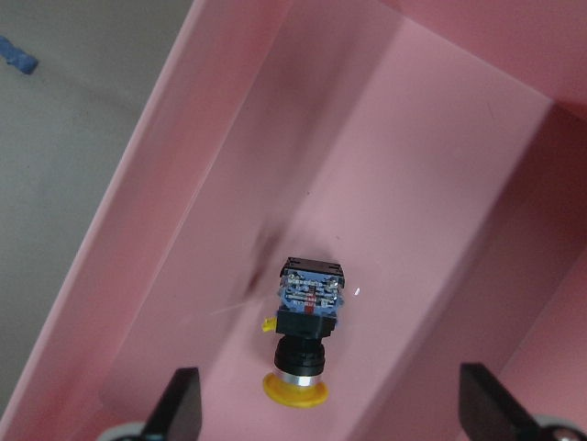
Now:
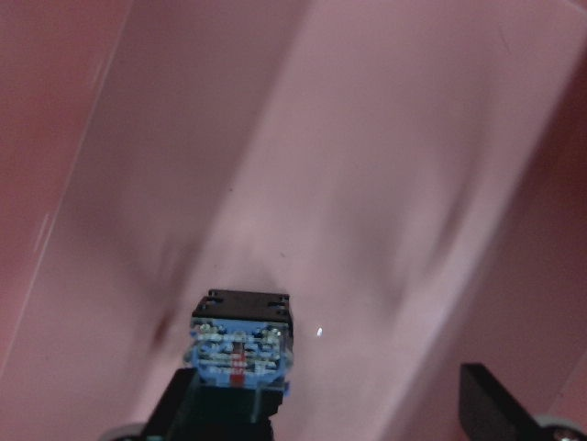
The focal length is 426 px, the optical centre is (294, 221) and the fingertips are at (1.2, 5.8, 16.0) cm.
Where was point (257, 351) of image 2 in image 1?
[323, 292]
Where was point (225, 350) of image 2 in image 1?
[303, 290]
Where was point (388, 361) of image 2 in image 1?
[401, 314]
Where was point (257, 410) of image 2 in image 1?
[319, 330]
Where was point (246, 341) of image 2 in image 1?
[316, 285]
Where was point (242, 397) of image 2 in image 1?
[311, 321]
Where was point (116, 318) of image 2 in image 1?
[226, 270]
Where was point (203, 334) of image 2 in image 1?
[290, 280]
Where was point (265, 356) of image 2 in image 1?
[328, 296]
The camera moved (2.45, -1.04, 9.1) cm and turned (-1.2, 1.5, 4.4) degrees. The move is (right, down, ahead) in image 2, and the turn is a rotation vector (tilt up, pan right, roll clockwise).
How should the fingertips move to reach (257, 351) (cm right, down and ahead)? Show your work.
Match in image 1: (323, 292)
Lens distortion: small
Without the rotation = (323, 292) rotated by (1.2, -1.5, -4.4) degrees = (317, 281)
Parallax in y = 281 − 351 = -70 px
Pixels from centre = 281 − 221 = 60 px
Depth = (focal length × move down − pixels from centre × move ahead) / parallax = (426 × (-1.04) − 60 × 9.1) / (-70) = (-443.04 − 546) / (-70) = -989.04 / (-70) = 14.1 cm
Right of the camera = (x − centre x) × depth / focal length = (257 − 294) × 14.1 / 426 = -1.2 cm
Down from the camera = (y − centre y) × depth / focal length = (351 − 221) × 14.1 / 426 = 4.3 cm
Offset = (right, down, depth) − fingertips = (-1.2, 4.3, 14.1) − (1.2, 5.8, 16.0) = (-2.4, -1.5, -1.9) cm
If I closed now, would that point be between the fingertips? maybe
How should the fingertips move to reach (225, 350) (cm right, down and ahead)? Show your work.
Match in image 1: (303, 290)
Lens distortion: small
Without the rotation = (303, 290) rotated by (1.2, -1.5, -4.4) degrees = (297, 280)
Parallax in x = 297 − 225 = 72 px
Pixels from centre = 297 − 294 = 3 px
Depth = (focal length × move right − pixels from centre × move ahead) / parallax = (426 × 2.45 − 3 × 9.1) / 72 = (1043.7 − 27.3) / 72 = 1016.4 / 72 = 14.1 cm
Right of the camera = (x − centre x) × depth / focal length = (225 − 294) × 14.1 / 426 = -2.3 cm
Down from the camera = (y − centre y) × depth / focal length = (350 − 221) × 14.1 / 426 = 4.3 cm
Offset = (right, down, depth) − fingertips = (-2.3, 4.3, 14.1) − (1.2, 5.8, 16.0) = (-3.5, -1.5, -1.9) cm
If I closed now, would that point be between the fingertips? no
